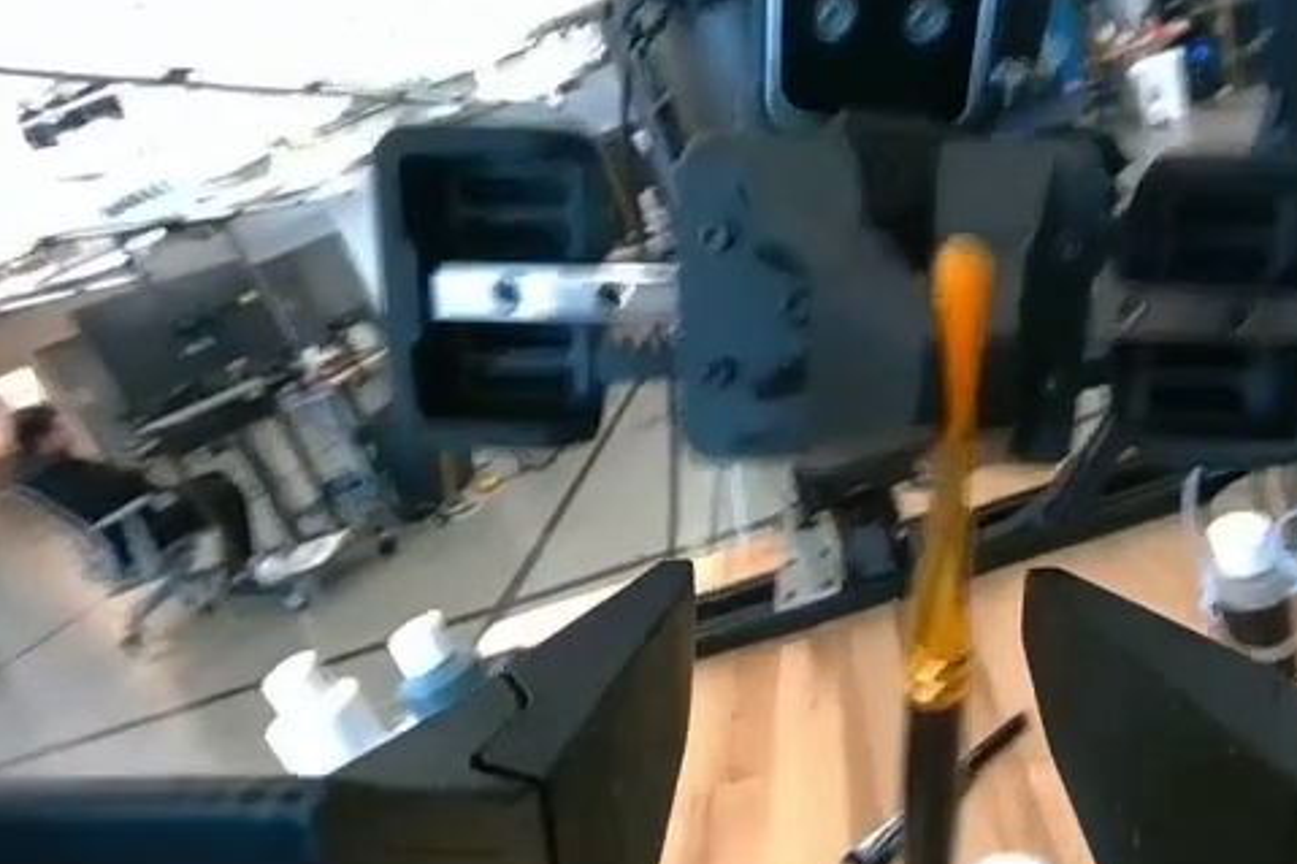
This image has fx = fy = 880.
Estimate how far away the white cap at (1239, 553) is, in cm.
42.7
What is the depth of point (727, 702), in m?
0.618
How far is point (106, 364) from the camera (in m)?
3.899
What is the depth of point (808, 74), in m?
0.179
